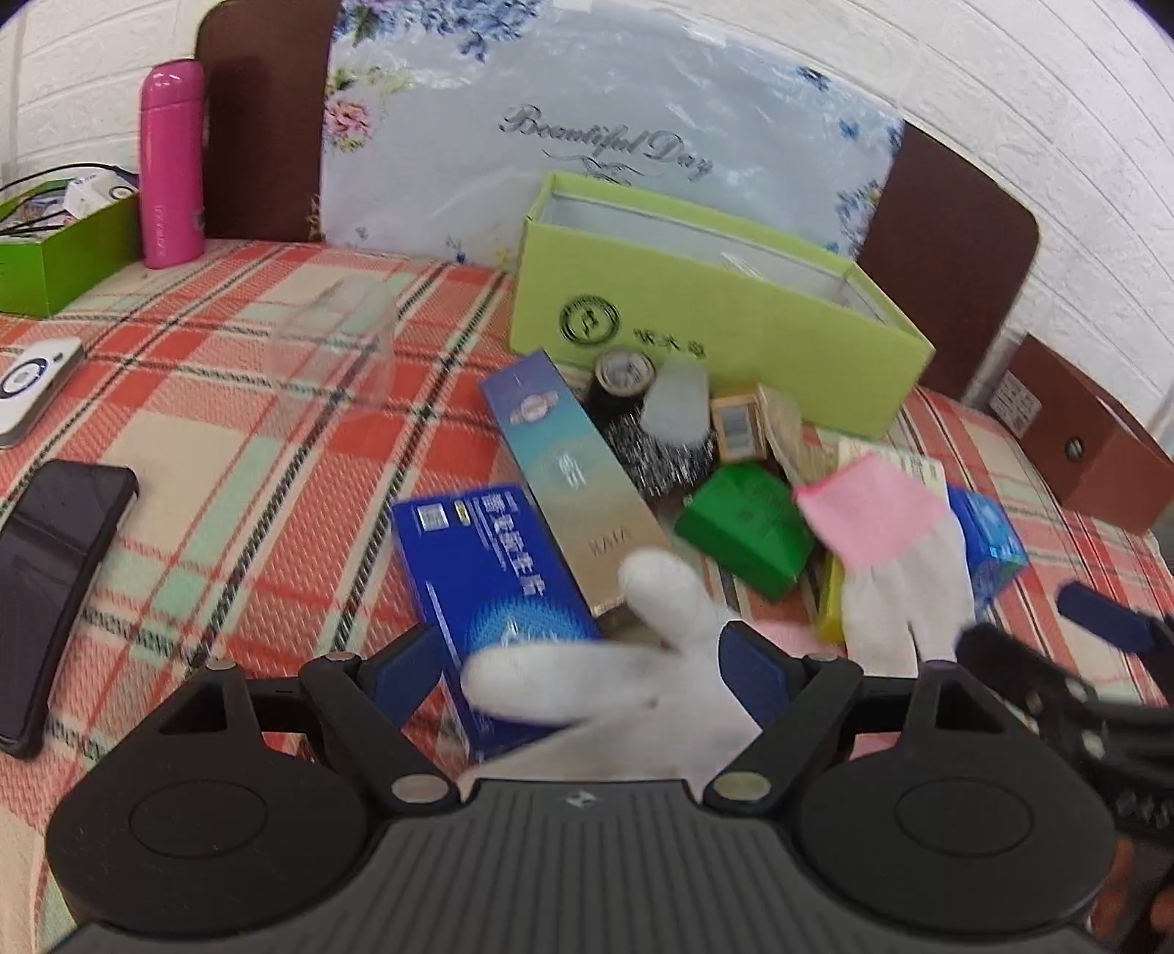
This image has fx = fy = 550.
Input: Which is nearer in depth, the lime-green box at (704,330) or the long teal box at (579,478)?
Output: The long teal box
Input: So how far is the green packet at (745,525) from the lime-green box at (704,330)? Round it. Say it as you would aloud.
Output: Thirteen centimetres
Input: What width must the gripper clear to close on the green packet? Round it. Say it as you would aloud.
Output: Six centimetres
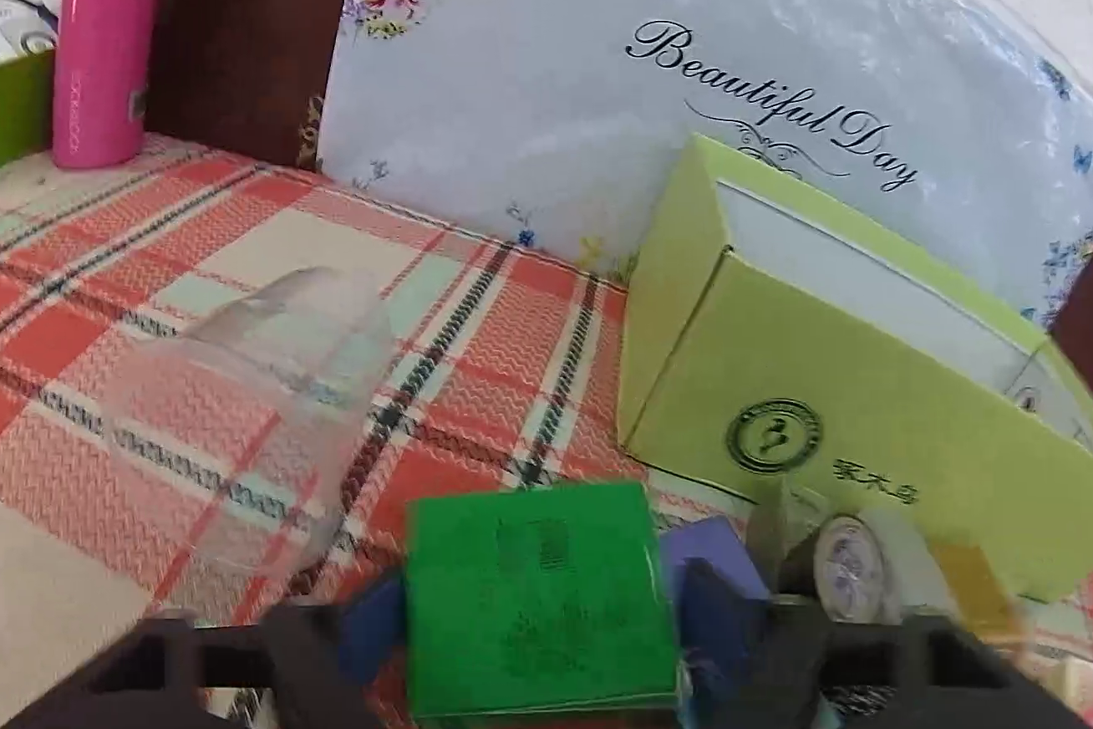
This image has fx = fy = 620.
Input: Which is nearer in depth, the pink bottle or the round silver-topped tin?
Output: The round silver-topped tin
Input: So how far is the green box at (540,601) from the round silver-topped tin at (845,572)? Round it. Say it as you would aloud.
Output: Nine centimetres
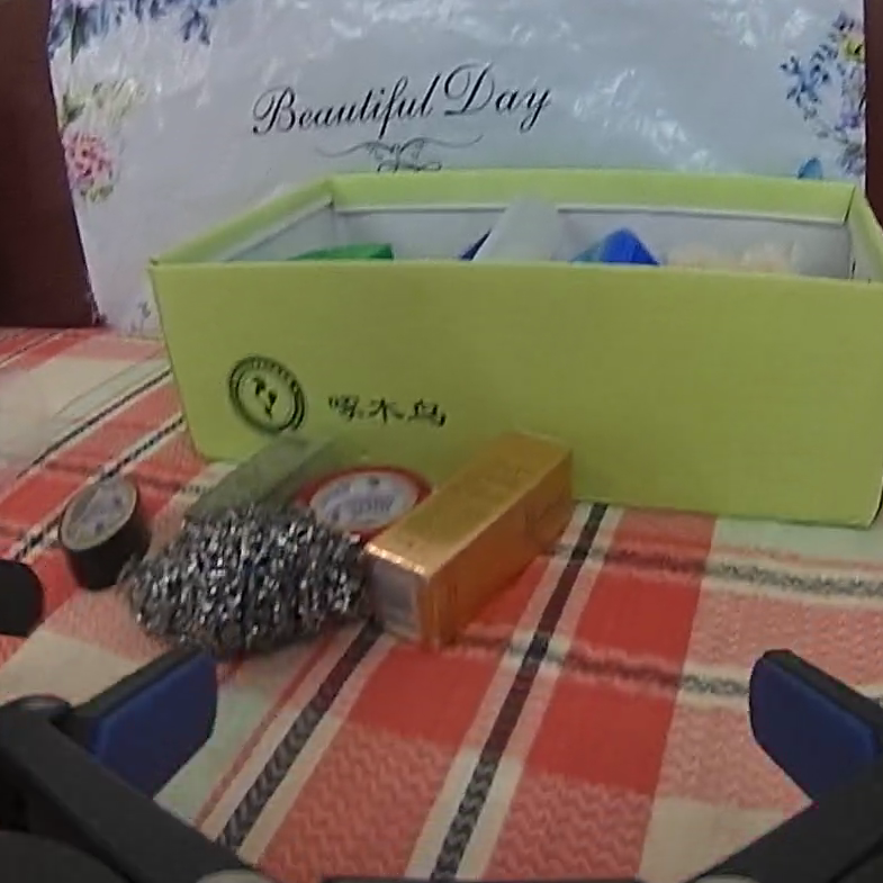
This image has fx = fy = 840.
Input: Which is nearer in depth, the gold box at (472,534) or the slim olive box at (264,470)?
Output: The gold box
Input: So how far is the red-rimmed round tin at (360,501) from the black tape roll at (104,529)? Round it. Say it as you would aloud.
Output: Nine centimetres
